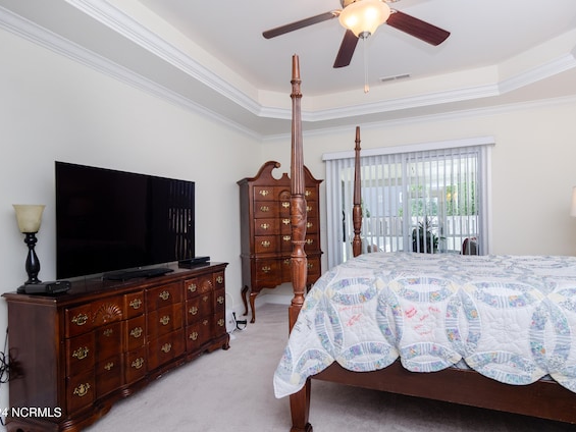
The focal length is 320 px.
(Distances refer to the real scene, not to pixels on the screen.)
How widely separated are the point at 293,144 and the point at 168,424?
5.93 ft

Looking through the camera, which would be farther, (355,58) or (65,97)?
(355,58)

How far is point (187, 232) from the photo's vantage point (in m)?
3.00

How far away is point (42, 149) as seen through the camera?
216 cm

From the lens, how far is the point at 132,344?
7.14ft

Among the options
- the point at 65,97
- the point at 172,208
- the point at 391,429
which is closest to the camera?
the point at 391,429

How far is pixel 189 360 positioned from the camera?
2.64m

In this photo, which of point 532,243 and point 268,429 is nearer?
point 268,429

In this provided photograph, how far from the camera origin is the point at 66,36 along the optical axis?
221 cm

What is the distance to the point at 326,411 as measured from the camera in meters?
2.01

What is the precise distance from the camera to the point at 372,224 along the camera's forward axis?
434 cm

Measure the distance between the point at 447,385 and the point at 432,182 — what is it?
297 cm

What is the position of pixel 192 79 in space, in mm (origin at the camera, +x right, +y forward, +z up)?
(-851, 2911, 1213)

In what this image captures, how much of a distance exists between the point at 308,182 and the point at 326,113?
36.1 inches

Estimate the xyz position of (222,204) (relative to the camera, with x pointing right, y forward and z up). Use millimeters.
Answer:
(-789, 3958, 143)

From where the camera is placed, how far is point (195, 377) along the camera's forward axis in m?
2.53

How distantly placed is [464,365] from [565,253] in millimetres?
2993

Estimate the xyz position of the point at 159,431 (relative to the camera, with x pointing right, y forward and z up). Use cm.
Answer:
(-74, 189, -124)

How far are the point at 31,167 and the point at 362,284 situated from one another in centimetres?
216

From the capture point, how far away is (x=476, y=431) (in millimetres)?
1744

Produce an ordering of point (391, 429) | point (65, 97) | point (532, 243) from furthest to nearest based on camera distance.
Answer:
point (532, 243) → point (65, 97) → point (391, 429)

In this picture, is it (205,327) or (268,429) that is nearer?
(268,429)

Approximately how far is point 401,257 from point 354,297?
1157mm
